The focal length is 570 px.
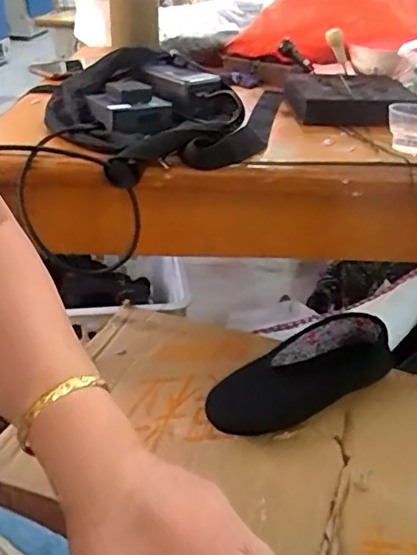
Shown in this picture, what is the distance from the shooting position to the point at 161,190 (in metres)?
0.569

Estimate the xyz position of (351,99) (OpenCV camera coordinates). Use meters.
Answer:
(0.171, -0.213, 0.659)

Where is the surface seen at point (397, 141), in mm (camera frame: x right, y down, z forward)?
(204, -147, 596)

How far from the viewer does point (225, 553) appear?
0.291 m

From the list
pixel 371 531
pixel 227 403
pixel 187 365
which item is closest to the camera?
pixel 371 531

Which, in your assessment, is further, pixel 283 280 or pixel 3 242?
pixel 283 280

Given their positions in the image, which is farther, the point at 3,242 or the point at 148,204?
the point at 148,204

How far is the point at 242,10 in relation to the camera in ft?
3.103

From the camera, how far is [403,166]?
55.4cm

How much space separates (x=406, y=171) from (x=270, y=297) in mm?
824

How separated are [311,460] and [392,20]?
58.2cm

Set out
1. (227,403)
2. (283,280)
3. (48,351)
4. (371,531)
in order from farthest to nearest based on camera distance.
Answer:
(283,280), (227,403), (371,531), (48,351)

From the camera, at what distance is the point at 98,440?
0.326m

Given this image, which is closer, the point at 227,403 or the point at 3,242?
the point at 3,242

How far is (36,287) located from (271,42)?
2.104 feet

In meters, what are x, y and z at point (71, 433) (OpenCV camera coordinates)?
(-0.076, 0.086, 0.325)

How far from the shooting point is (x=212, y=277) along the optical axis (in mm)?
1461

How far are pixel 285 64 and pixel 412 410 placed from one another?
0.502 metres

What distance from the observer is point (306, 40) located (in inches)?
32.27

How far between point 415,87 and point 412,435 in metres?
0.428

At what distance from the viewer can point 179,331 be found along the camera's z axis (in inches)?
31.37

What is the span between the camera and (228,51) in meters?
0.914

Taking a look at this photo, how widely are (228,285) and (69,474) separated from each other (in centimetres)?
112.2
